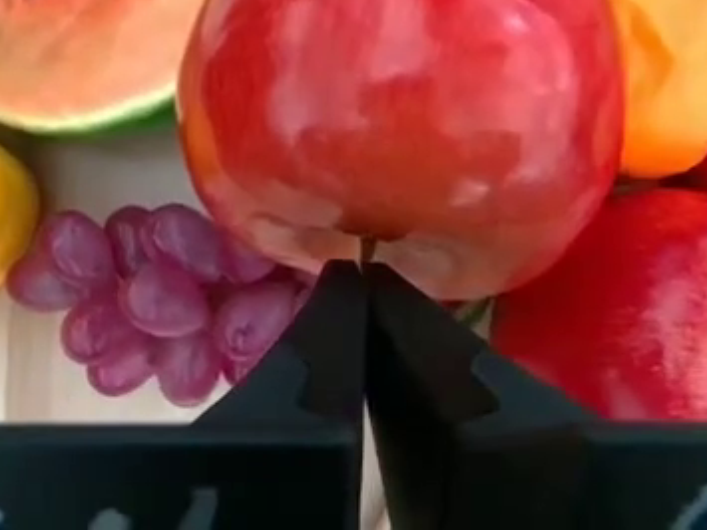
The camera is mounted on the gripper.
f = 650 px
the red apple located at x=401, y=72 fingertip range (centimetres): 3.9
